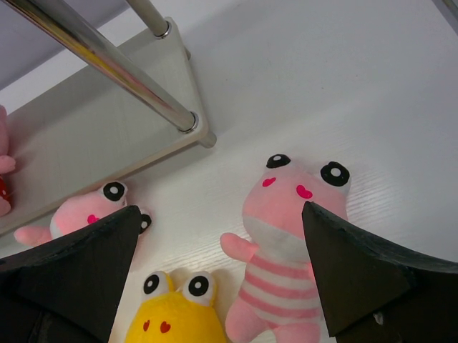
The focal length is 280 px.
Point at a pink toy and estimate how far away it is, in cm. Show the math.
Pixel: (83, 210)
Edges: (19, 241), (126, 188)
Apparent size = √((126 - 19)² + (241 - 188)²) = 119 px
Actual size ≈ 15.4 cm
Distance from the camera = focal length · actual size / apparent size = 280 · 15.4 / 119 = 36.2 cm
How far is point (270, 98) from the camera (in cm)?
39.2
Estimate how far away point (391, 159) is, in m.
0.320
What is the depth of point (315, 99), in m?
0.368
